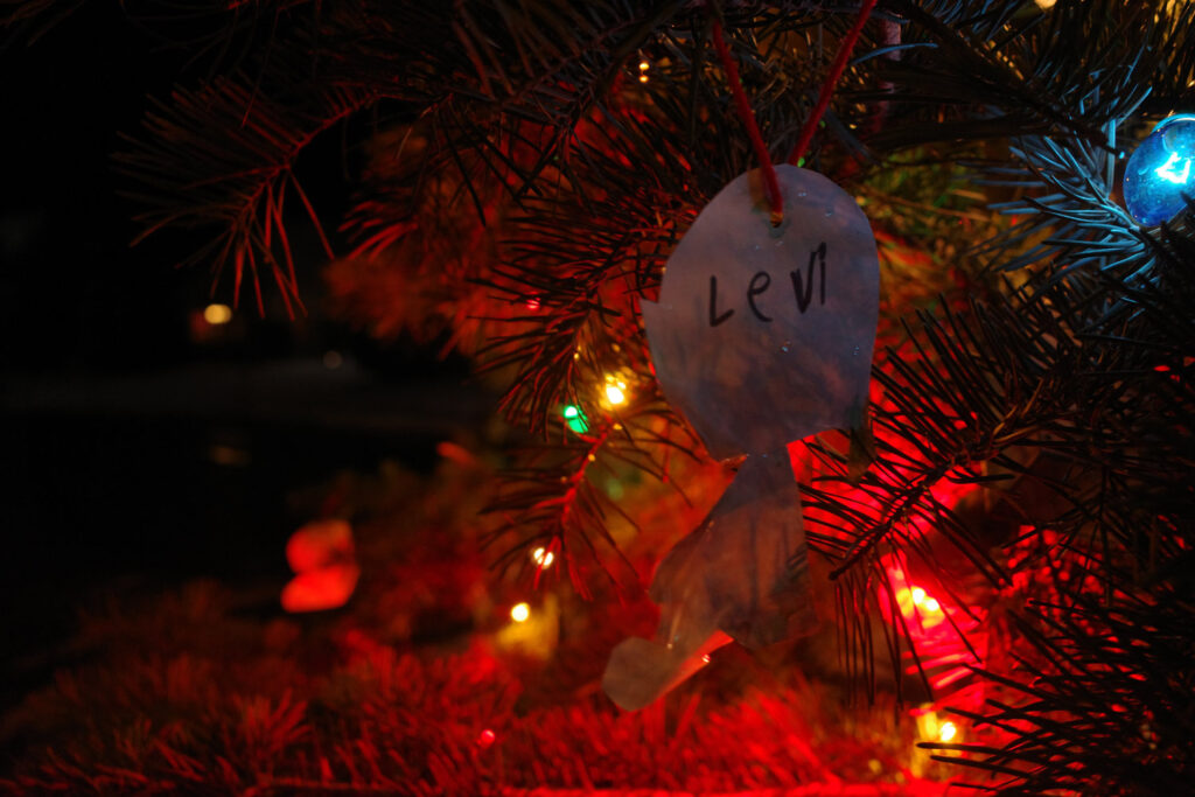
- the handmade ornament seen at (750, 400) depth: 0.196 m
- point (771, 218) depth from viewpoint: 0.203 m
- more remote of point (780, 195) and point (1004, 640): point (1004, 640)
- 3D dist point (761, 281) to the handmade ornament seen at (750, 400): 0.026 m
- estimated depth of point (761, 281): 0.199 m
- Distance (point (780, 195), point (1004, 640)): 0.161 m
